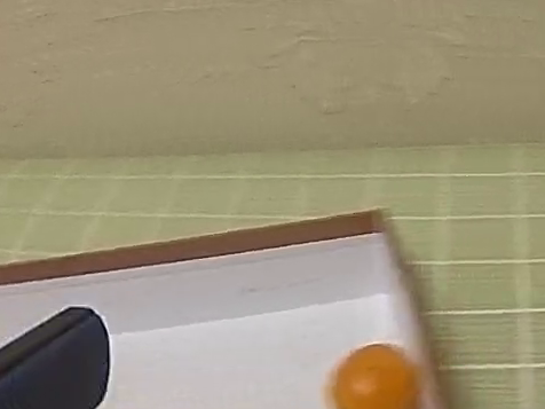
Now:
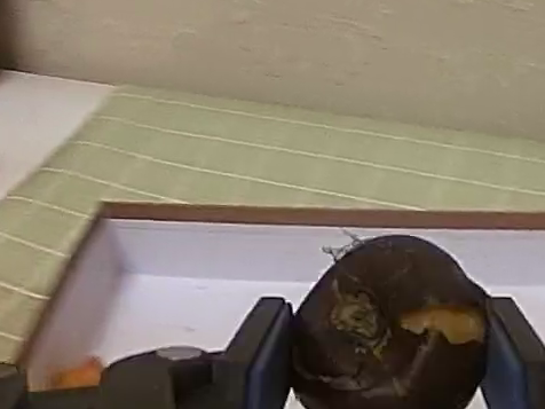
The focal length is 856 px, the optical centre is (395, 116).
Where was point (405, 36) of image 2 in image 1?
[65, 63]
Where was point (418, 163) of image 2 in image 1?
[79, 201]
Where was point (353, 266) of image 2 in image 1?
moved
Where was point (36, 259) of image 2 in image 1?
out of view
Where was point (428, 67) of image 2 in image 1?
[96, 92]
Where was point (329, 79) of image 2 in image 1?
[8, 123]
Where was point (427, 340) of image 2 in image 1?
moved
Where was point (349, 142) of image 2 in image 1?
[15, 190]
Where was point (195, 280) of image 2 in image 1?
out of view
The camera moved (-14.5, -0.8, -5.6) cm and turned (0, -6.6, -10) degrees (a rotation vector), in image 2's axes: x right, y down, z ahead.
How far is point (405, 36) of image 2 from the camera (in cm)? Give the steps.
Same point in image 1: (65, 63)
Lens distortion: too large to triangulate
Depth ~ 58.5 cm
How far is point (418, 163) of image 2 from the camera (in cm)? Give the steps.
Same point in image 1: (79, 201)
Lens distortion: too large to triangulate
Depth ~ 53.5 cm
